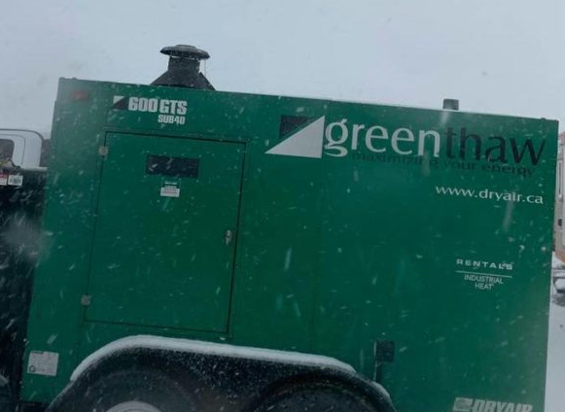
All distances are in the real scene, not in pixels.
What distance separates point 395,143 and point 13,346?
299cm

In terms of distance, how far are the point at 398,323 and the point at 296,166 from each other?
4.06ft

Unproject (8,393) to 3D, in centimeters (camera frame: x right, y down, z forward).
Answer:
(-190, 130, 482)

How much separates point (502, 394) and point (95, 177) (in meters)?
3.06

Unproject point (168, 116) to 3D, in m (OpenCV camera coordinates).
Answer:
(-0.77, -0.61, 4.77)

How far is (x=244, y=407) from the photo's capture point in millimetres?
4556

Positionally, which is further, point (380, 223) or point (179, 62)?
point (179, 62)

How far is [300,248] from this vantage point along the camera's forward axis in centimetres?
469

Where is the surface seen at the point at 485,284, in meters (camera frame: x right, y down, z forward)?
(1.33, 0.51, 4.63)

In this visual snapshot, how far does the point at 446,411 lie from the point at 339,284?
108 cm

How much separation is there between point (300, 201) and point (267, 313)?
2.55 ft

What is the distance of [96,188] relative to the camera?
187 inches

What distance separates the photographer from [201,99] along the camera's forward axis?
15.6 feet

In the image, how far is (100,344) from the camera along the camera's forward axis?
4679mm

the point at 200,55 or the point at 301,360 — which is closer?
the point at 301,360

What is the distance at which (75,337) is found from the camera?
4686mm

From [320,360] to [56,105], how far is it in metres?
2.45

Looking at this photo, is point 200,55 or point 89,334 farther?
point 200,55

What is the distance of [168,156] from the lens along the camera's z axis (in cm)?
477

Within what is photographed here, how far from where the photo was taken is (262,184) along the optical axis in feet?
15.5

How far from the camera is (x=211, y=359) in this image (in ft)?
14.8
